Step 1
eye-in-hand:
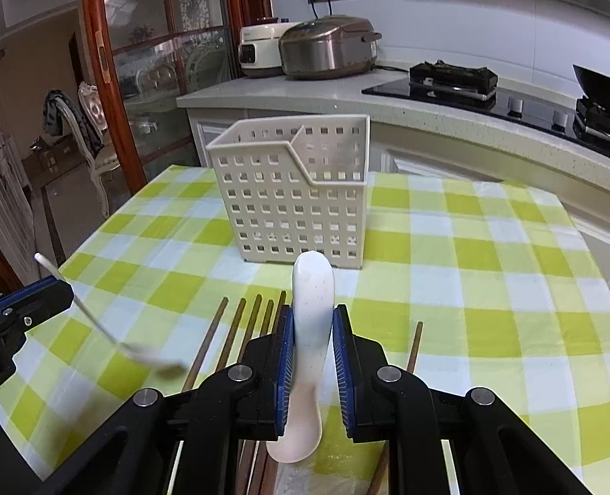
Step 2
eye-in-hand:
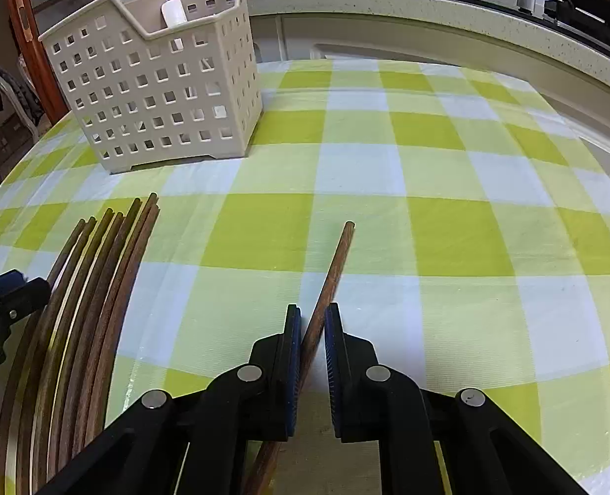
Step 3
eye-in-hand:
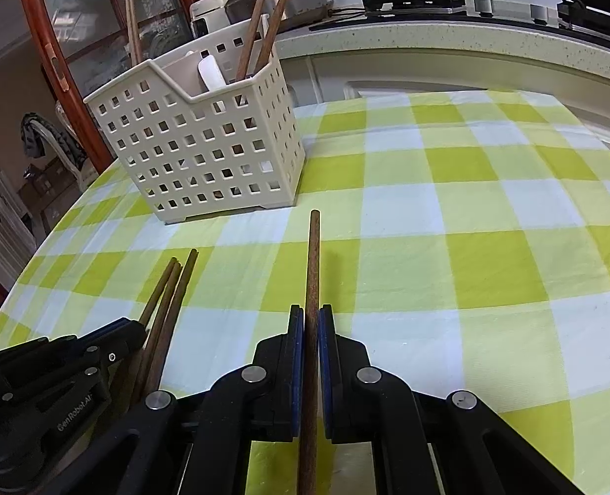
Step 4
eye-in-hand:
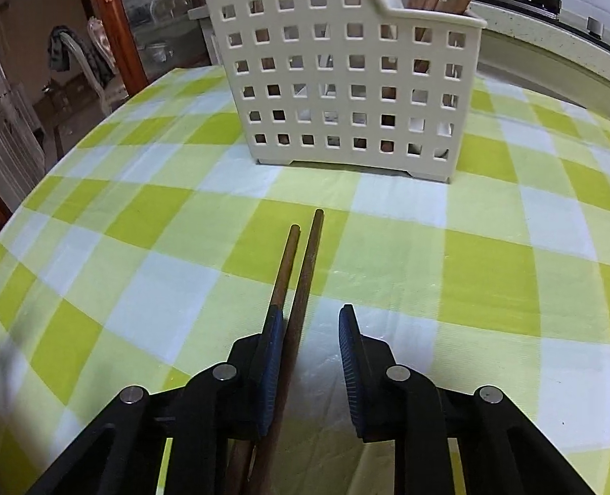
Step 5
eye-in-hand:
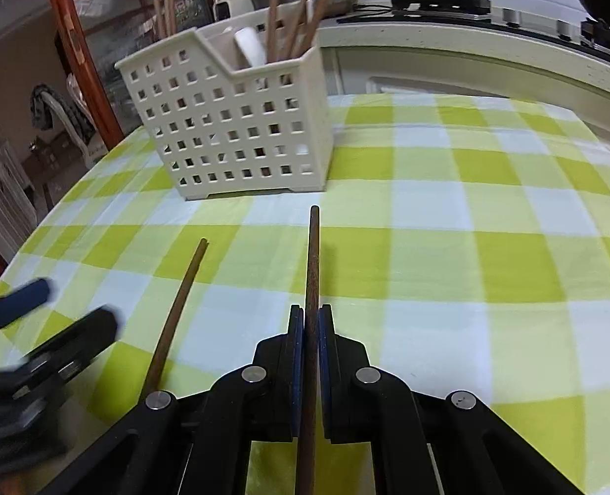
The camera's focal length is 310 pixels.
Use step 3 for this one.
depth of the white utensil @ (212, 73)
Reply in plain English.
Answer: The depth at the white utensil @ (212, 73) is 21.2 centimetres.
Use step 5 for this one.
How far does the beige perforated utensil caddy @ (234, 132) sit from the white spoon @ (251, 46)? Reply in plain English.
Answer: The beige perforated utensil caddy @ (234, 132) lies at a distance from the white spoon @ (251, 46) of about 7.7 centimetres.
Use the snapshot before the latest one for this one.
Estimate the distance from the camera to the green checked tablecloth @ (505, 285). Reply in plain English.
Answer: Looking through the camera, the green checked tablecloth @ (505, 285) is about 13.1 centimetres away.
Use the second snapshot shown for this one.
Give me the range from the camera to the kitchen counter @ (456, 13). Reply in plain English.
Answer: The depth at the kitchen counter @ (456, 13) is 28.4 centimetres.
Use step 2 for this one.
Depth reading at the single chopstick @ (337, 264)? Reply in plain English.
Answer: Along the camera's viewing axis, the single chopstick @ (337, 264) is 15.0 centimetres out.
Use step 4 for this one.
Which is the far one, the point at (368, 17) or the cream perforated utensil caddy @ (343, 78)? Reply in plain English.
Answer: Of the point at (368, 17) and the cream perforated utensil caddy @ (343, 78), the one farther from the camera is the cream perforated utensil caddy @ (343, 78).
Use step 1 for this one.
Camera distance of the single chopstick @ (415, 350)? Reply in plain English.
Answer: The camera is separated from the single chopstick @ (415, 350) by 24.3 centimetres.
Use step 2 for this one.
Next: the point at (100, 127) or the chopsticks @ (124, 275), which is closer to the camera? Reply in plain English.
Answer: Measured from the camera, the closer of the point at (100, 127) and the chopsticks @ (124, 275) is the chopsticks @ (124, 275).
